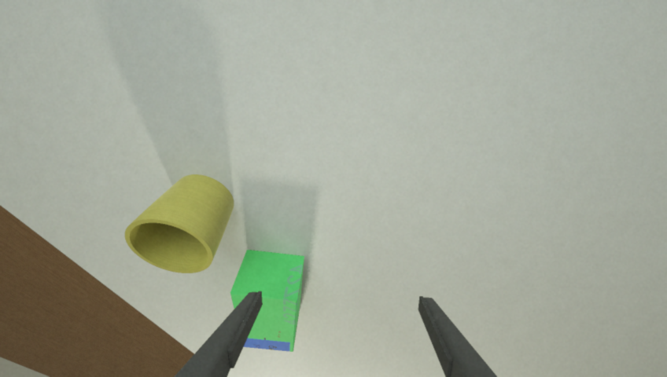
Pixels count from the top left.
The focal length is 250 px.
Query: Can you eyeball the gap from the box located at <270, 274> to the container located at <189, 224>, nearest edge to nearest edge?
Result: 0.035 m
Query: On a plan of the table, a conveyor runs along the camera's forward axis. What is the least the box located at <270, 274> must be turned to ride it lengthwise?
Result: 4 degrees
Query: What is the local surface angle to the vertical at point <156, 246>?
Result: 4 degrees
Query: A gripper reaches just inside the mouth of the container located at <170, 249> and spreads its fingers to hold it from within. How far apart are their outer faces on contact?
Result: 0.043 m
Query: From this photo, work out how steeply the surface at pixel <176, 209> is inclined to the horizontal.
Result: 86 degrees
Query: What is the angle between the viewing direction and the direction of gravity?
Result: 38 degrees
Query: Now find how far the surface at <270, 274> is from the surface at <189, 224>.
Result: 0.084 m
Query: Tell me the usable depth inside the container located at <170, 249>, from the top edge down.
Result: 0.043 m
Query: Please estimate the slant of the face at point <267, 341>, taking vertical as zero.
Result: 90 degrees
